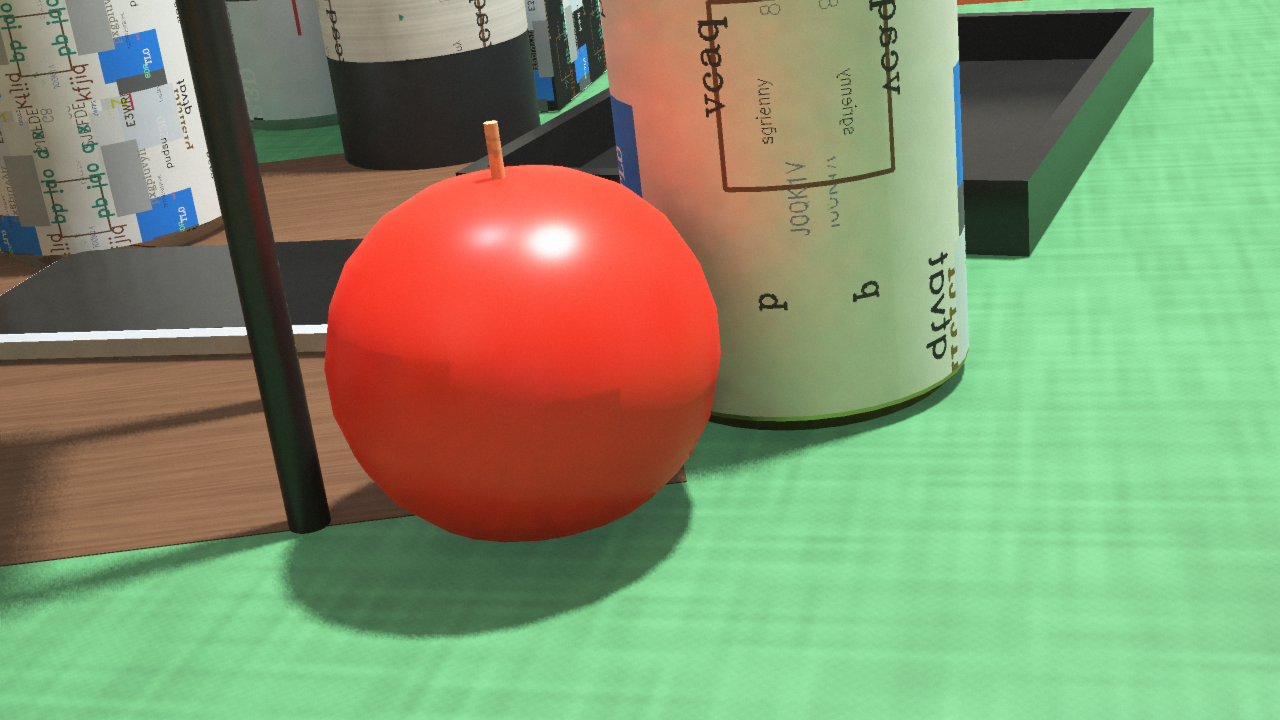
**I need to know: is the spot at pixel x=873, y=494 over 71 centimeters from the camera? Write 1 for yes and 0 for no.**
0

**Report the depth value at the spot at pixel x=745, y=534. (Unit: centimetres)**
29.4 centimeters

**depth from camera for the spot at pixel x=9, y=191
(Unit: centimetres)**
49.7 centimeters

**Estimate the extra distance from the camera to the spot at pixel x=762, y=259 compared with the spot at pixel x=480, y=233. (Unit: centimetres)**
4.7 centimeters

